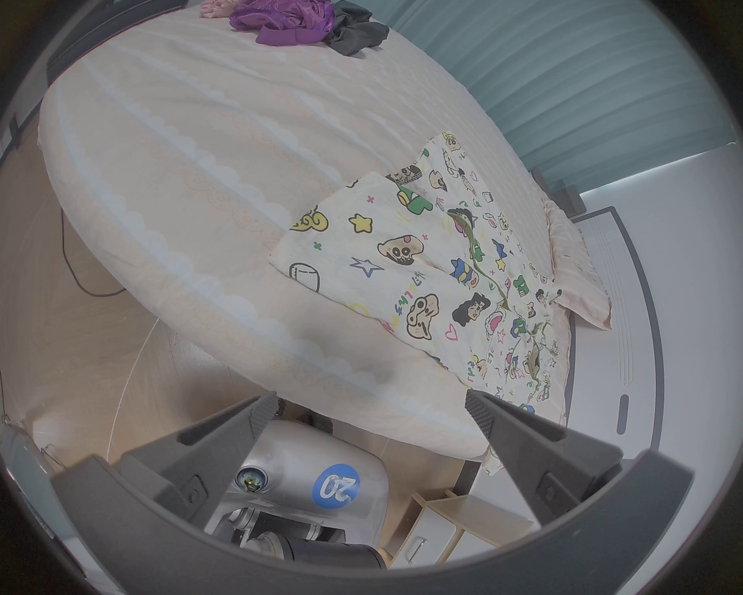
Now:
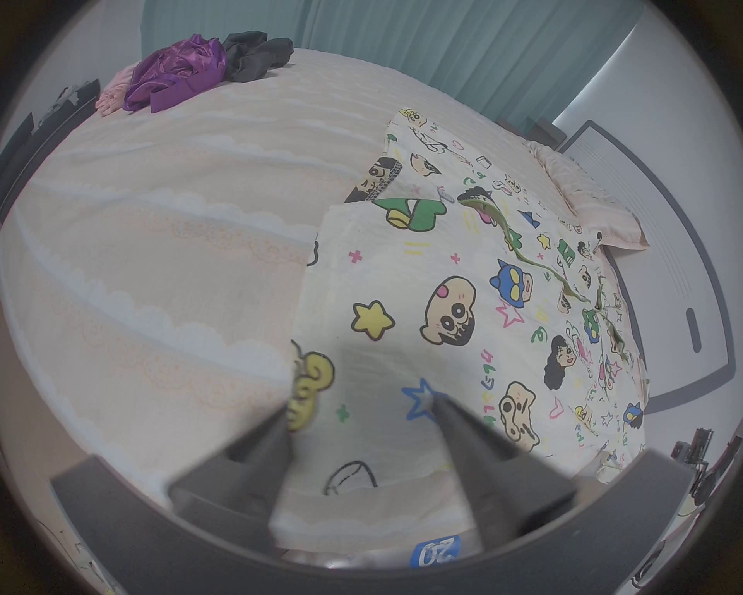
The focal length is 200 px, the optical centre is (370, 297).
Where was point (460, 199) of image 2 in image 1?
[449, 211]
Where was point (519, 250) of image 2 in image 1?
[477, 262]
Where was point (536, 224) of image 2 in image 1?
[503, 255]
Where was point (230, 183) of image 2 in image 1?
[316, 139]
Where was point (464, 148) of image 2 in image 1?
[478, 180]
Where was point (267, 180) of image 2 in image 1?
[338, 148]
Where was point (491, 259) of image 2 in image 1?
[453, 252]
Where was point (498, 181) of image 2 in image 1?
[490, 214]
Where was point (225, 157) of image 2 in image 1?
[315, 118]
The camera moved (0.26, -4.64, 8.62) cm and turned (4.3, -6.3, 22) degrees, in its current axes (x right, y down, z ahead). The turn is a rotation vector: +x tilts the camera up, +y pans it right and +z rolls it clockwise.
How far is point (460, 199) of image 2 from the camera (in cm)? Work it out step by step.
Match in image 1: (449, 211)
Lens distortion: too large to triangulate
Depth by eye ≈ 16.5 cm
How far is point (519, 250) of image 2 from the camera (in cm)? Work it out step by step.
Match in image 1: (477, 262)
Lens distortion: too large to triangulate
Depth by eye ≈ 18.3 cm
